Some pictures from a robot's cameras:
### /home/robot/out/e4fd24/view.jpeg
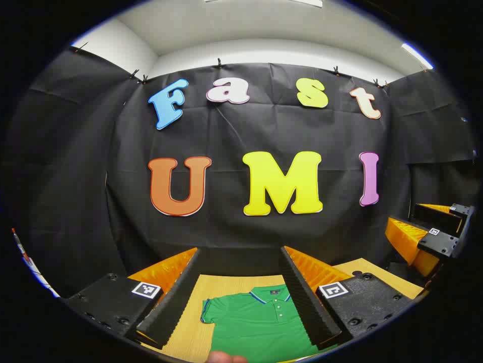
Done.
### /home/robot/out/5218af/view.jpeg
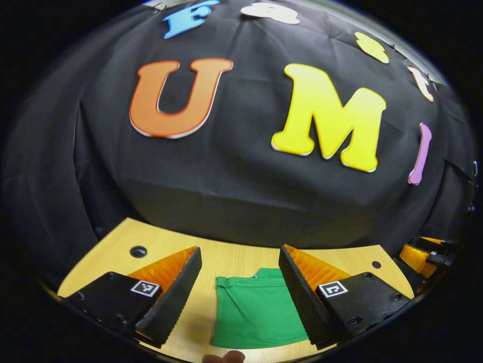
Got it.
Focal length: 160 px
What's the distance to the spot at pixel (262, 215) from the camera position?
around 42.6 centimetres
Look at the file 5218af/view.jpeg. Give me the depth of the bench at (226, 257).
around 39.5 centimetres
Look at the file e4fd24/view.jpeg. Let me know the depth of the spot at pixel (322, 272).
around 8.8 centimetres
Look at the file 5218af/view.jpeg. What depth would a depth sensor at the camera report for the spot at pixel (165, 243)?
around 39.5 centimetres
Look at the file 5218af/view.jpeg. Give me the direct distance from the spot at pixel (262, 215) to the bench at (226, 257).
around 16.8 centimetres
